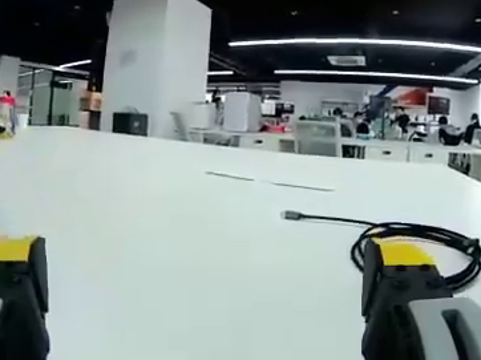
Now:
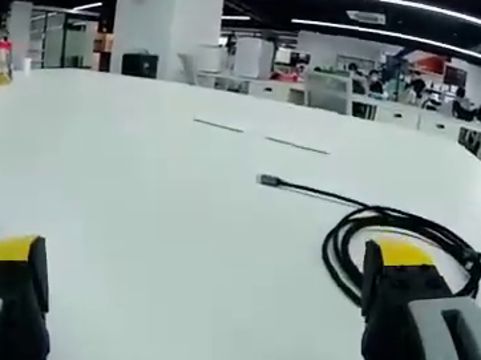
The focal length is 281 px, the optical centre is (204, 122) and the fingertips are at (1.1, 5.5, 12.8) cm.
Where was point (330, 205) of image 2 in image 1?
[346, 228]
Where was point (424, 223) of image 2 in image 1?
[426, 229]
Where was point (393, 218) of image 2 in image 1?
[398, 229]
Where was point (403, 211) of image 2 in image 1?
[406, 223]
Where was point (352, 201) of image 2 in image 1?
[364, 222]
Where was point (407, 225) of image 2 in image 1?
[411, 233]
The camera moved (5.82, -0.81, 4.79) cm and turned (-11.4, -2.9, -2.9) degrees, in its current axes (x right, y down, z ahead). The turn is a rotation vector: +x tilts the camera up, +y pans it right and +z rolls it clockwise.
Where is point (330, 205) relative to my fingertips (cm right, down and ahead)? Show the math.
Match in image 1: (346, 228)
Lens distortion: too large to triangulate
Estimated depth ~ 27.5 cm
Right of the camera ~ 13.7 cm
Down from the camera ~ 9.0 cm
From the fingertips = (right, down, depth) - fingertips = (13.7, 9.0, 27.5) - (1.1, 5.5, 12.8) = (12.6, 3.5, 14.7) cm
Between the fingers? no
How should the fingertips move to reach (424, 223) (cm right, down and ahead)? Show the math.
Match in image 1: (426, 229)
Lens distortion: too large to triangulate
Estimated depth ~ 20.9 cm
Right of the camera ~ 22.6 cm
Down from the camera ~ 10.5 cm
From the fingertips = (right, down, depth) - fingertips = (22.6, 10.5, 20.9) - (1.1, 5.5, 12.8) = (21.5, 5.0, 8.1) cm
Between the fingers? no
